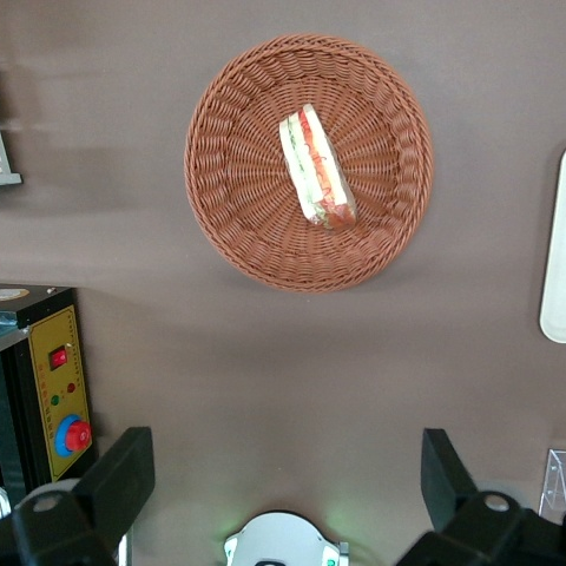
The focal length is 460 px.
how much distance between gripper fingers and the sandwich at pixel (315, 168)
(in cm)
About 37.5 cm.
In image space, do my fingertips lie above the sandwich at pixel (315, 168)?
No.
